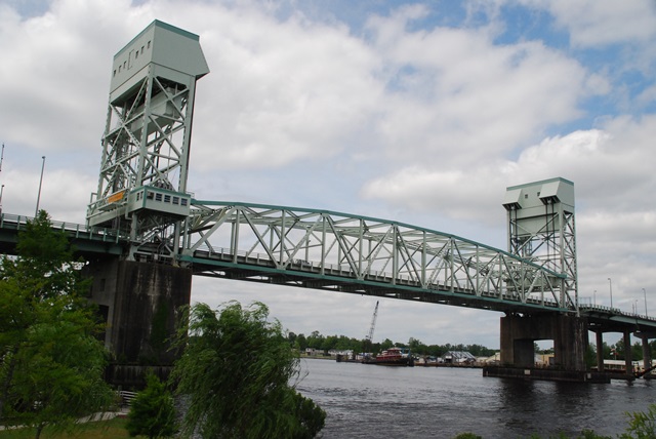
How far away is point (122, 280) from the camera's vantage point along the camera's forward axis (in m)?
65.1

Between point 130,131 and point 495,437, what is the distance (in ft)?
182

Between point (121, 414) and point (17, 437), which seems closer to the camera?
point (17, 437)

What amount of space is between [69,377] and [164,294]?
42.9 metres

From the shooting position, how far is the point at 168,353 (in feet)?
210

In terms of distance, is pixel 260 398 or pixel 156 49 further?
pixel 156 49

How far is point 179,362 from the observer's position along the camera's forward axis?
25422 millimetres

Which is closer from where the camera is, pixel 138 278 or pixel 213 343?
pixel 213 343

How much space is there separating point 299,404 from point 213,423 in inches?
413

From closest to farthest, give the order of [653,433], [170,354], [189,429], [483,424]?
[653,433]
[189,429]
[483,424]
[170,354]

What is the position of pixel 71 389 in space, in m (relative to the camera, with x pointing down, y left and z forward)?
(6.78, 10.27, 25.09)

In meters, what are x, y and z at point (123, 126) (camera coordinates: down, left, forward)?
(-11.52, 25.40, 77.94)

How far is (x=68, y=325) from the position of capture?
26.0 m

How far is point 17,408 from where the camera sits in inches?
1079

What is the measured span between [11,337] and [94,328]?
14834 mm

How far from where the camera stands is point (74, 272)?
57562 mm

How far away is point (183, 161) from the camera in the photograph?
75062 mm

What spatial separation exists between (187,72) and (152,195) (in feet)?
57.8

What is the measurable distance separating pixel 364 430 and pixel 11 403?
26.7 meters

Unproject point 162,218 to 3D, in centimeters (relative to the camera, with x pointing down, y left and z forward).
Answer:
(-6, 1910, 7238)

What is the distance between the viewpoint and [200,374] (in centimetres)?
2459

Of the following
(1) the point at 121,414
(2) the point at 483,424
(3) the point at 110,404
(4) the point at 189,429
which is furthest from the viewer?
(2) the point at 483,424

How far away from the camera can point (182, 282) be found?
68625 mm
